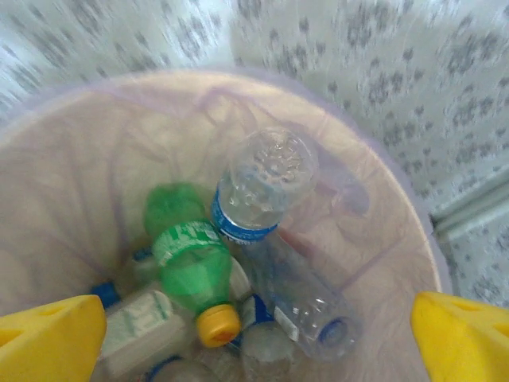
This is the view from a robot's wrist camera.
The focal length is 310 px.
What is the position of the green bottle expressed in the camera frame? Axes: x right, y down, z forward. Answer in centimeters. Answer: -5.0, 5.4, 25.1
